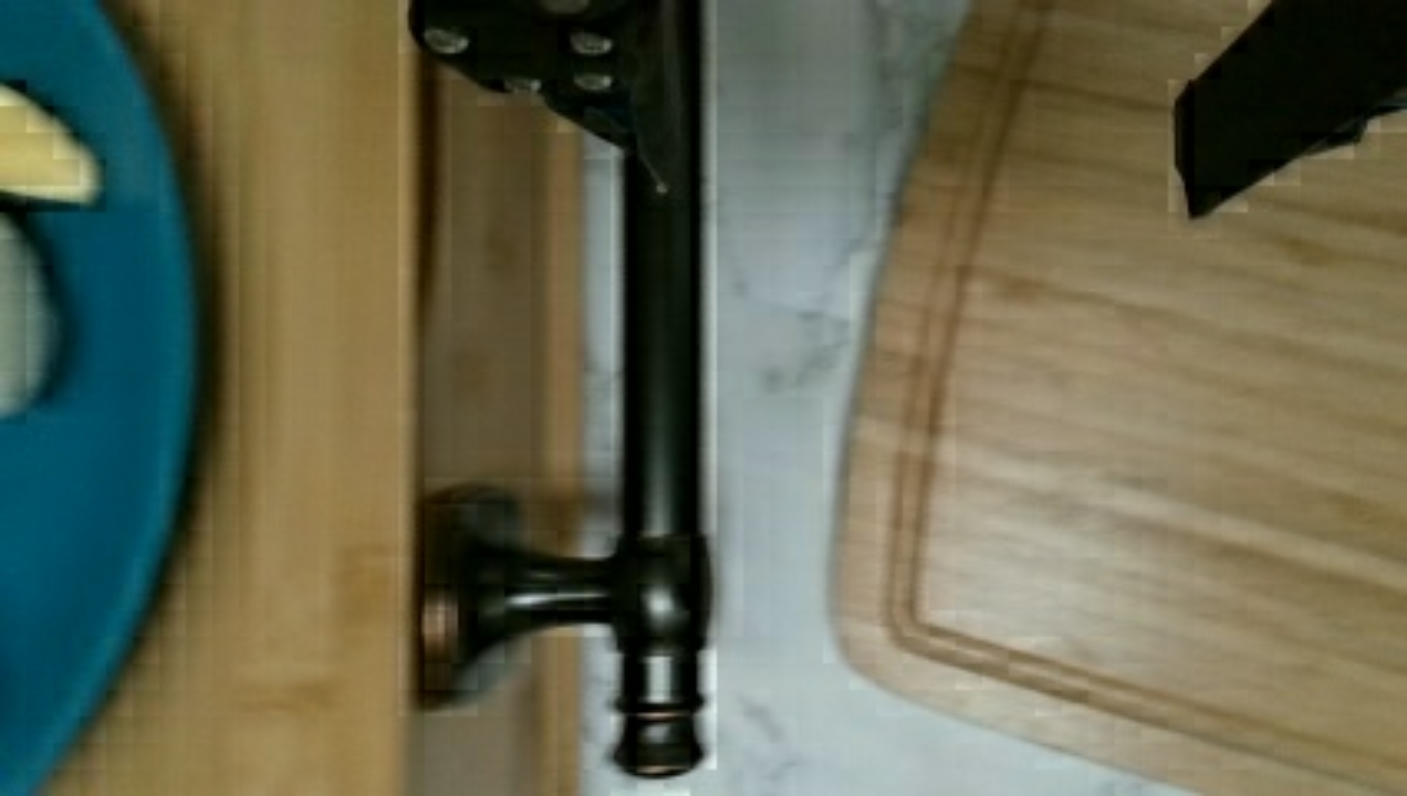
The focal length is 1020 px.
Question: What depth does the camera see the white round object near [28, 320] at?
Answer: approx. 20.9 cm

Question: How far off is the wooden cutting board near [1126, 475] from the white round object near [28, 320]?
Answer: approx. 27.7 cm

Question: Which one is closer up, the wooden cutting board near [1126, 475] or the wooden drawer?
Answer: the wooden drawer

